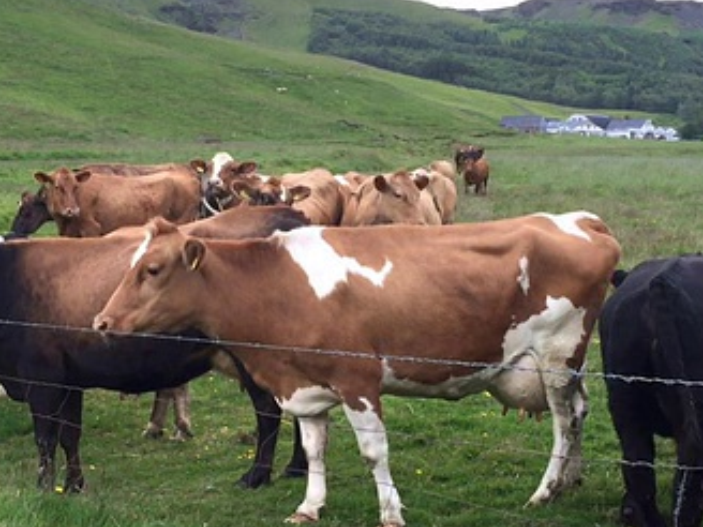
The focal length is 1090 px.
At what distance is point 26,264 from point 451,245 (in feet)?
13.0

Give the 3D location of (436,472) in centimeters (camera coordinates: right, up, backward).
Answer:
(75, -185, -964)

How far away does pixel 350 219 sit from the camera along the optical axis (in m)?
19.4

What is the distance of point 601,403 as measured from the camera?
38.5 feet

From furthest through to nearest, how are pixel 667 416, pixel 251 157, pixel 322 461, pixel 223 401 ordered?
pixel 251 157 > pixel 223 401 > pixel 322 461 > pixel 667 416

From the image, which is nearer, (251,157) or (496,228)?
(496,228)

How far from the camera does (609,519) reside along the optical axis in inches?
328

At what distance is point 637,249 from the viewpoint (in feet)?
68.7

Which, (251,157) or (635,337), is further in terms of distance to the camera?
(251,157)

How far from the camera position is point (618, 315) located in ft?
24.4

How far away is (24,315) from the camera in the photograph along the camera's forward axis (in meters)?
9.67

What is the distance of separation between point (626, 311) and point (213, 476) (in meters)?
4.21

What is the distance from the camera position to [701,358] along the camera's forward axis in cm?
711

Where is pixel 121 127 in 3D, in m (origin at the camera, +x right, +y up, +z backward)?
(-15.65, 9.24, -73.53)

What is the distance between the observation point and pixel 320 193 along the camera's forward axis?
19702 mm

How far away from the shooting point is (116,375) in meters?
9.30

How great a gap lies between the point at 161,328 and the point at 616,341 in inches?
135

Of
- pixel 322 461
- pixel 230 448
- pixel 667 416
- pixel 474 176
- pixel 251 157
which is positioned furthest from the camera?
pixel 251 157

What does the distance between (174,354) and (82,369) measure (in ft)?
2.79

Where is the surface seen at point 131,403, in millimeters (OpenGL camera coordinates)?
(-2553, -1632, -12503)

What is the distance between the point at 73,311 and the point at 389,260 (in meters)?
2.99

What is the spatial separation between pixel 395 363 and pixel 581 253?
1.79 meters

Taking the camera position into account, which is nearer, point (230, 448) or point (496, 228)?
point (496, 228)
